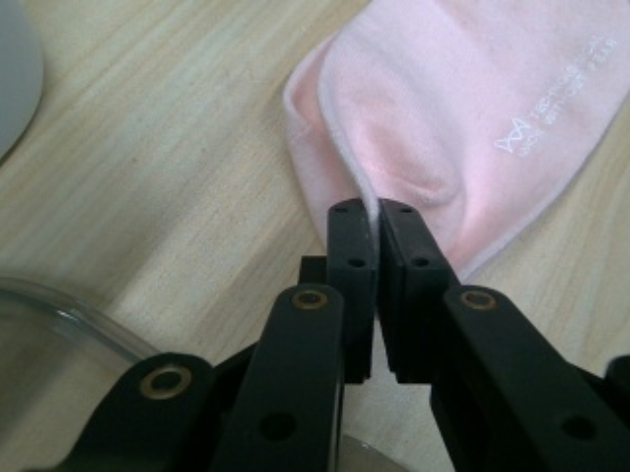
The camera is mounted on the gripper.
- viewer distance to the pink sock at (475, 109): 12.1 cm
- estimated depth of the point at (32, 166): 11.2 cm
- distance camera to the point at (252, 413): 5.0 cm
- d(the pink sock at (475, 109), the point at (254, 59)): 6.6 cm
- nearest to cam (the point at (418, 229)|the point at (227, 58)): the point at (418, 229)
